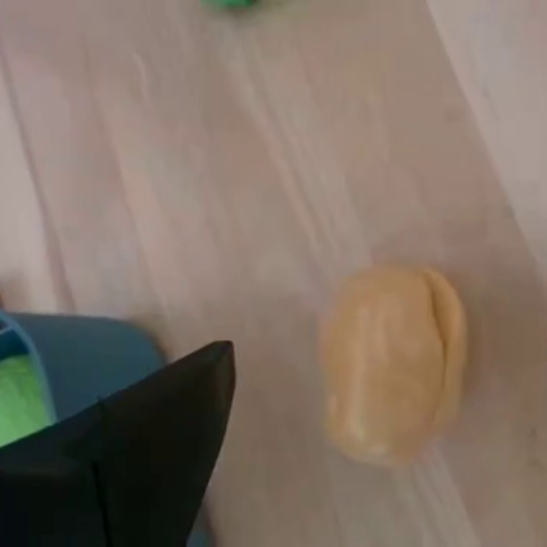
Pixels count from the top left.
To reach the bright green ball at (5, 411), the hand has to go left.
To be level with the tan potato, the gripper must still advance 20 mm.
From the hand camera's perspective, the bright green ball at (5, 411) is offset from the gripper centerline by 50 mm down.
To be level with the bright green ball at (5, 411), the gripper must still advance 49 mm.
